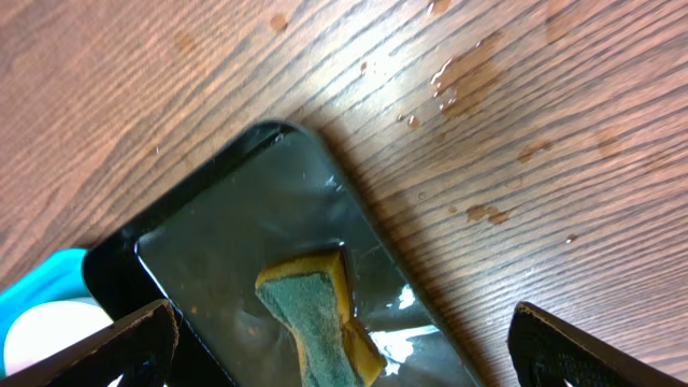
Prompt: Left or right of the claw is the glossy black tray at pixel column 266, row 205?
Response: Left

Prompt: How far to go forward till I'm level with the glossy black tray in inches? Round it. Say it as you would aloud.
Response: Five inches

